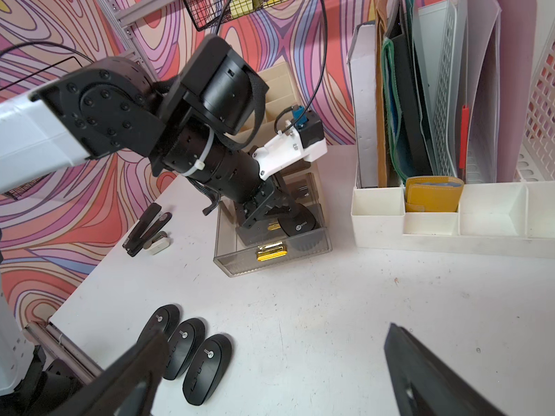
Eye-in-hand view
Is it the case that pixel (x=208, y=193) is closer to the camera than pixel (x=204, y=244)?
Yes.
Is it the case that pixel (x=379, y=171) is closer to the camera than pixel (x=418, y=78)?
No.
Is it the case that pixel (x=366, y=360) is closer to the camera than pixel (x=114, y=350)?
Yes.
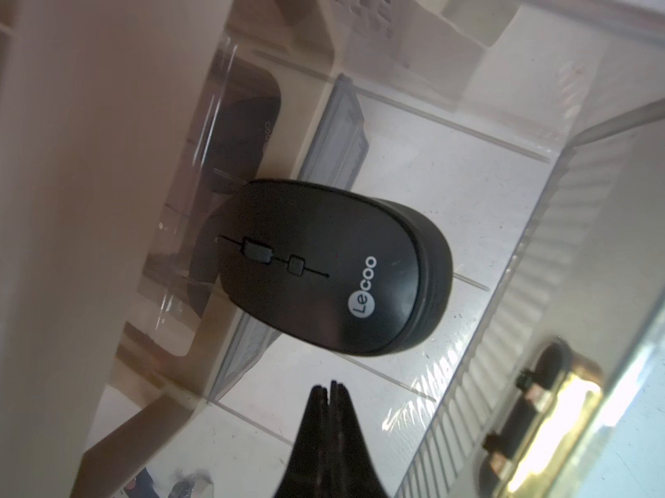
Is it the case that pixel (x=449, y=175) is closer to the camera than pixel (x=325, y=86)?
No.
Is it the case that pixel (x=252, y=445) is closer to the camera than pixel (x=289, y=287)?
No.
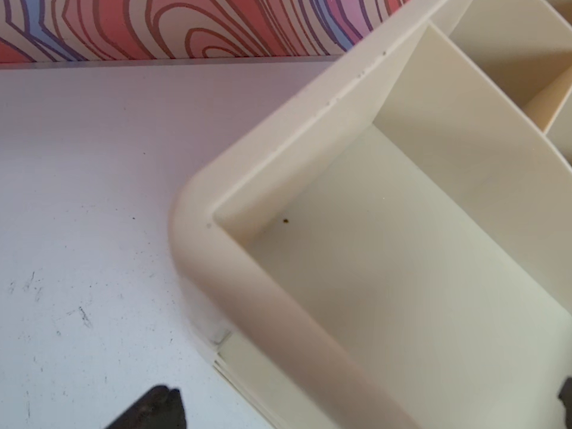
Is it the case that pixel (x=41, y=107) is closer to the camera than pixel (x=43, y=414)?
No.
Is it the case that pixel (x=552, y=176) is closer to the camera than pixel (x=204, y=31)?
Yes.
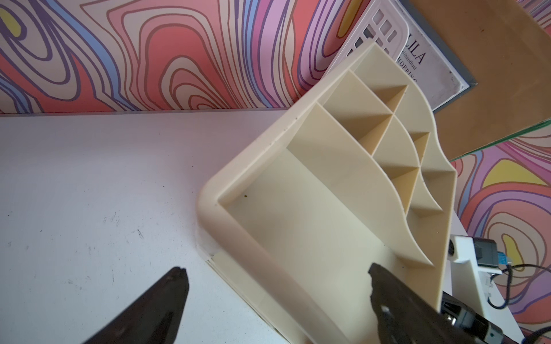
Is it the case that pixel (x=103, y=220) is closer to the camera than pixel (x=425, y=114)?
No.
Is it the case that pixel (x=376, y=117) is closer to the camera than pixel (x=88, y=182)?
Yes.
